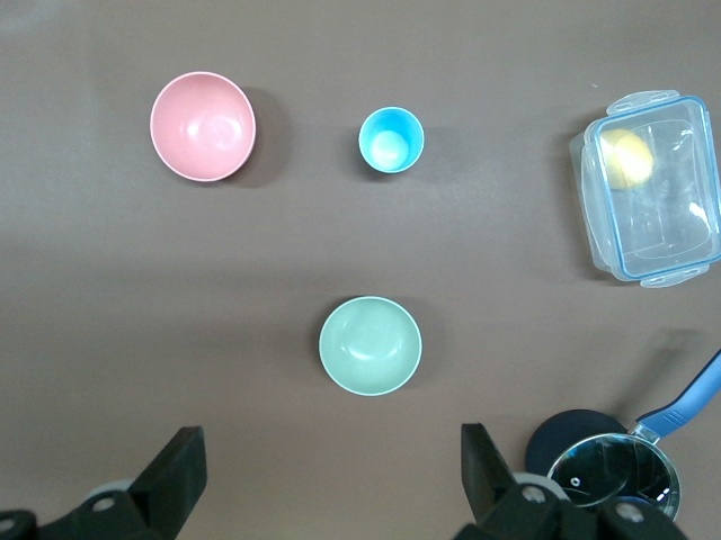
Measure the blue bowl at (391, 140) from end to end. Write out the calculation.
Physical size: about 8.5 cm
Endpoints: (392, 107), (392, 172)
Size in pixels = 172 - 107 = 65 px
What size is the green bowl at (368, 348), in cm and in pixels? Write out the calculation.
Physical size: about 13.6 cm
Endpoints: (325, 323), (415, 368)
Size in pixels = sqrt((415 - 325)^2 + (368 - 323)^2) = 101 px
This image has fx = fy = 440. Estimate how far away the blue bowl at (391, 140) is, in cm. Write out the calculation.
Distance from the camera = focal length * physical size / size in pixels = 440 * 8.5 / 65 = 57.5 cm
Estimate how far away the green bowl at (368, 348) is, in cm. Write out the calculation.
Distance from the camera = focal length * physical size / size in pixels = 440 * 13.6 / 101 = 59.2 cm
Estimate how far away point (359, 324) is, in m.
0.618
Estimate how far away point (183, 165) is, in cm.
58.0
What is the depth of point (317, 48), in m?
0.578
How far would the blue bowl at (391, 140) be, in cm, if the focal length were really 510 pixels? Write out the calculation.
Distance from the camera = focal length * physical size / size in pixels = 510 * 8.5 / 65 = 66.7 cm
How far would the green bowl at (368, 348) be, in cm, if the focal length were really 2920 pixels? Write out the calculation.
Distance from the camera = focal length * physical size / size in pixels = 2920 * 13.6 / 101 = 393.2 cm
